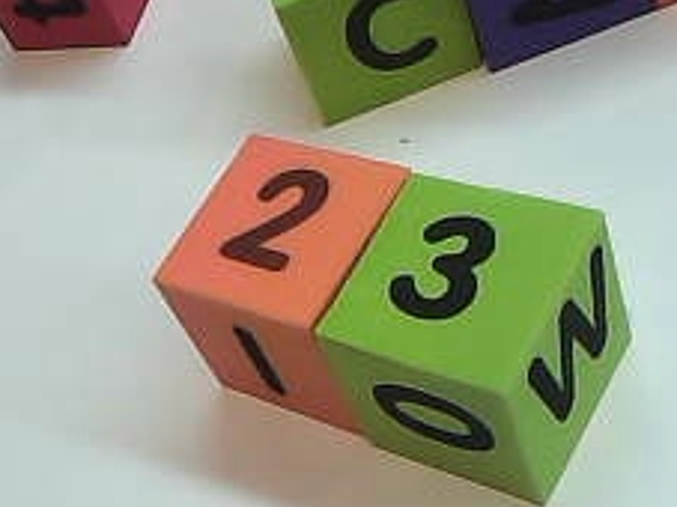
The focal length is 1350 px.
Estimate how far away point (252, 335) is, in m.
0.335
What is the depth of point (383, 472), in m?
0.342
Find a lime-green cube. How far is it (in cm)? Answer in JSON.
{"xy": [472, 338], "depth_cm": 29.4}
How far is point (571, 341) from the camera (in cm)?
30.4
